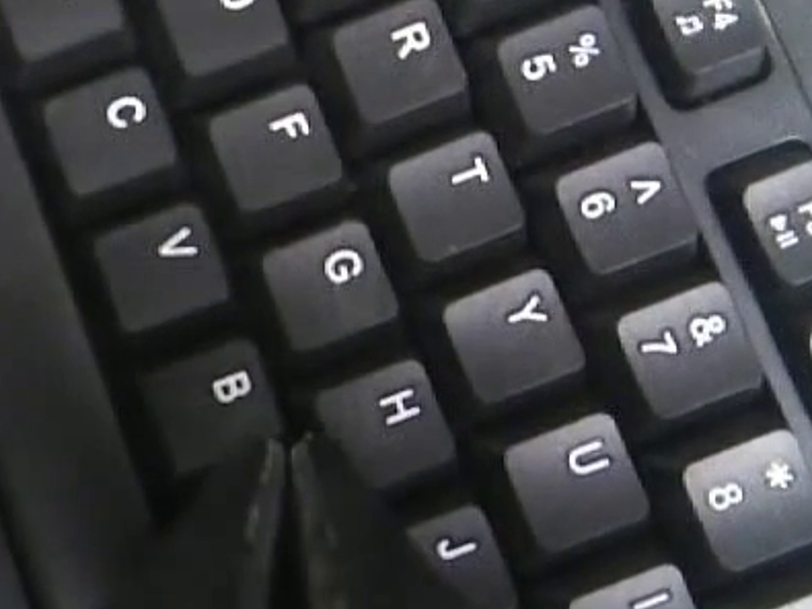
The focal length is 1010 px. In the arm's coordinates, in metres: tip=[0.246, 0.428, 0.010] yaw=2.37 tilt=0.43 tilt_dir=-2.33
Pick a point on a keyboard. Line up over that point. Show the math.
Keyboard: at (484, 157)
Where the gripper would land: (286, 560)
Offset right in the picture ≈ 0.024 m
Offset up in the picture ≈ 0.050 m
Picture right, in the arm's axes = (cos(yaw), sin(yaw)) = (cos(2.37), sin(2.37)) = (-0.717, 0.697)
Picture up, in the arm's axes = (-sin(yaw), cos(yaw)) = (-0.697, -0.717)
Move = offset right * picture right + offset up * picture up = 0.024 * (-0.717, 0.697) + 0.050 * (-0.697, -0.717) = (-0.052, -0.019) m
Goal = tip + move = (0.246, 0.428) + (-0.052, -0.019) = (0.194, 0.409) m
Distance to move = sqrt((-0.052)^2 + (-0.019)^2) = 0.055 m
Already lined up (within 0.02 m)? 0.055 >= 0.02, so no
